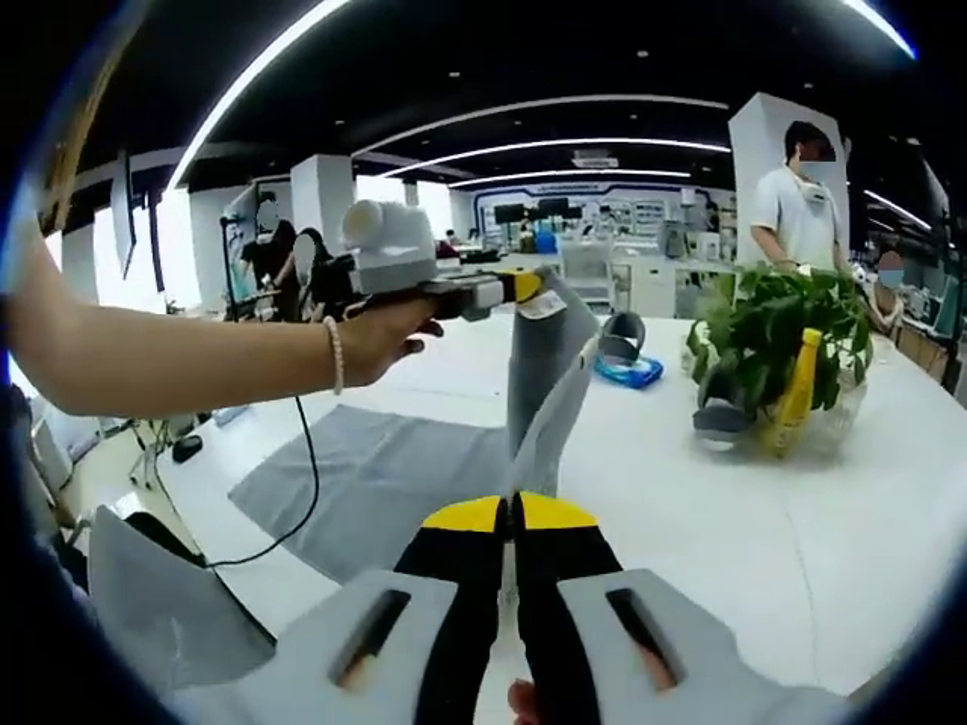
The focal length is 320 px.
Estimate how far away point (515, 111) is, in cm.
349.3
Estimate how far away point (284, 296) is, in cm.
215.7
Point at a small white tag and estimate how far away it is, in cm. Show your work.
Position in the image: (546, 305)
Endpoints: (523, 315), (559, 299)
Apparent size = sqrt((559 - 523)^2 + (315 - 299)^2) = 39 px
Actual size: about 4.0 cm
Depth = focal length * actual size / apparent size = 320 * 4.0 / 39 = 32.8 cm
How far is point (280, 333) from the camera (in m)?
0.18
